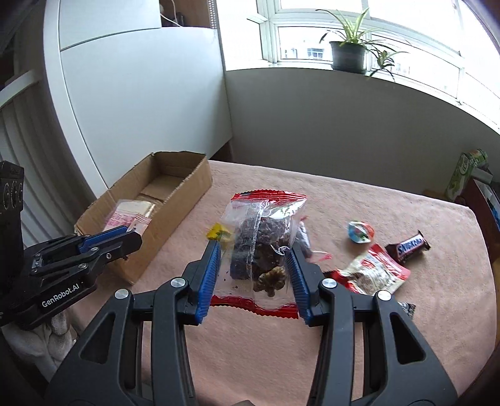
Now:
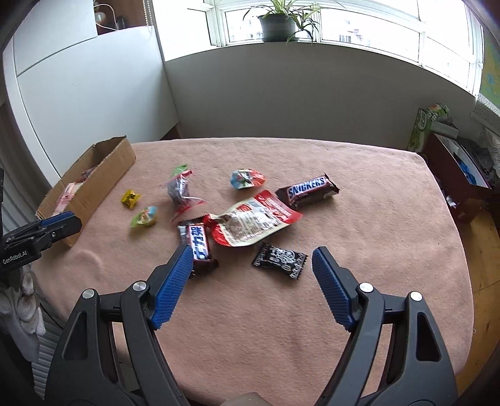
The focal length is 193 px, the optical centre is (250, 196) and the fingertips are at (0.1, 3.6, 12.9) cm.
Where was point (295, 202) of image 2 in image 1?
[404, 259]
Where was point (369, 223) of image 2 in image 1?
[445, 276]
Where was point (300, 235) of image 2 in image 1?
[406, 288]
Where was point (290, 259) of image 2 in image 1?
[406, 309]
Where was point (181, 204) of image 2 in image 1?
[307, 258]
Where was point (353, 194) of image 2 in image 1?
[434, 249]
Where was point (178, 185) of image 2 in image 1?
[302, 236]
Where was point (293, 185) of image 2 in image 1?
[401, 242]
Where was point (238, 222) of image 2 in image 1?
[369, 280]
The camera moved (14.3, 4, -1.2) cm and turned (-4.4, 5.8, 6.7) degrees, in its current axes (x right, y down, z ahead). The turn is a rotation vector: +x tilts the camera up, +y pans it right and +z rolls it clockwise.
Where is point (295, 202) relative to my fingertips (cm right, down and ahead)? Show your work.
In image 1: (404, 259)
Lens distortion: too large to triangulate
Depth by eye ≈ 23.1 cm
Right of the camera = (x - centre x) · depth / focal length = (295 - 250) · 23.1 / 193 = 5.4 cm
Down from the camera = (y - centre y) · depth / focal length = (202 - 196) · 23.1 / 193 = 0.7 cm
From the fingertips = (right, down, depth) - fingertips = (5.4, 0.7, 23.1) - (0.1, 3.6, 12.9) = (5.3, -2.9, 10.2) cm
Between the fingers? no
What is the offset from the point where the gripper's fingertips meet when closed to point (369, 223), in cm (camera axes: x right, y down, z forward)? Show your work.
In image 1: (445, 276)
Lens distortion: too large to triangulate
Depth by eye ≈ 20.5 cm
Right of the camera ≈ 14.7 cm
Down from the camera ≈ 3.3 cm
From the fingertips = (right, down, depth) - fingertips = (14.7, 3.3, 20.5) - (0.1, 3.6, 12.9) = (14.6, -0.3, 7.6) cm
Between the fingers? no
